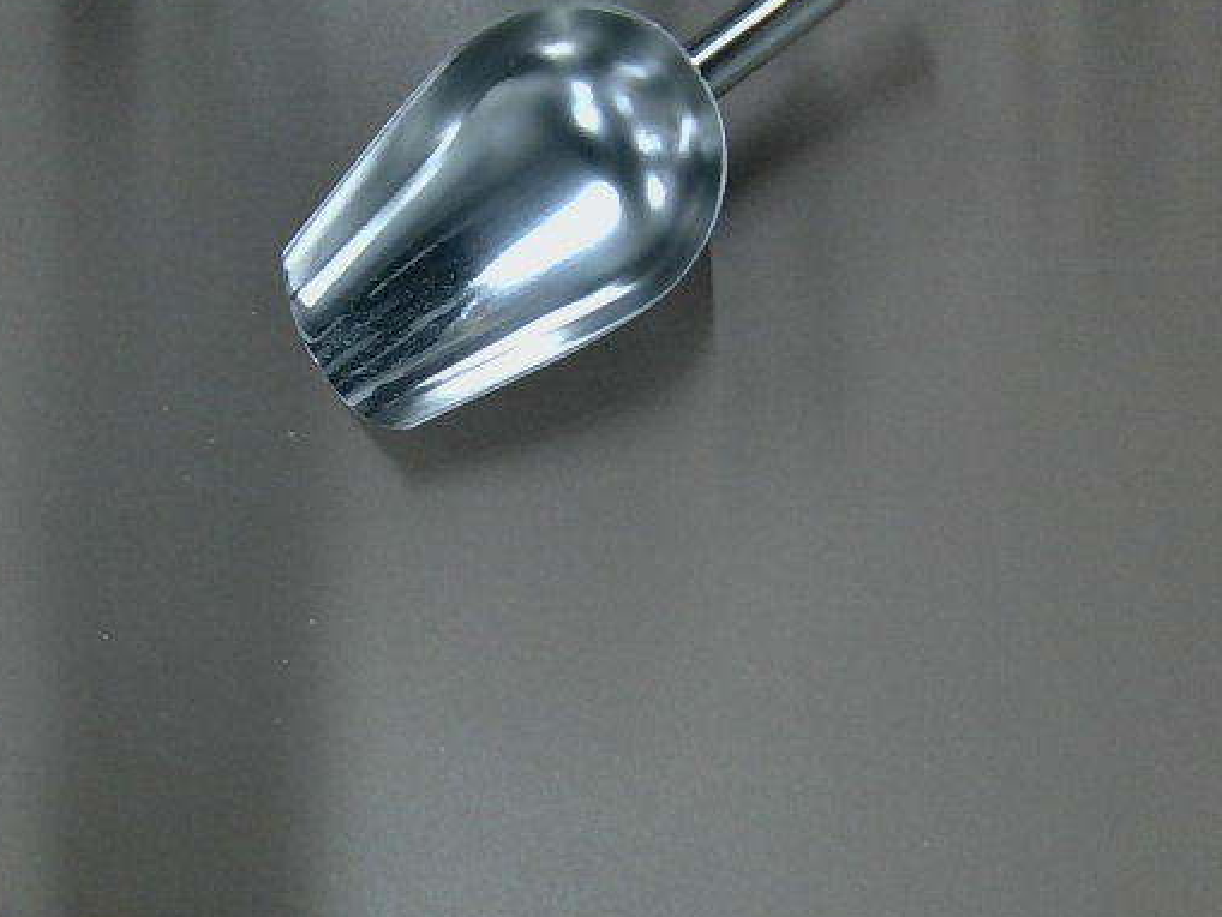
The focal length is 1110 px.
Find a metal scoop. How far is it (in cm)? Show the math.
Position in the image: (514, 217)
Edges: (469, 44), (678, 285)
Span in the image = √((678 - 469)² + (285 - 44)²) = 319 px
Real span ≈ 9.6 cm
Distance = focal length × real span / span in the image = 1110 × 9.6 / 319 = 33.4 cm
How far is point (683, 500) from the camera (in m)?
0.370
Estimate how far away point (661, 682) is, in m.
0.371
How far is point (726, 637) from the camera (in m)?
0.370
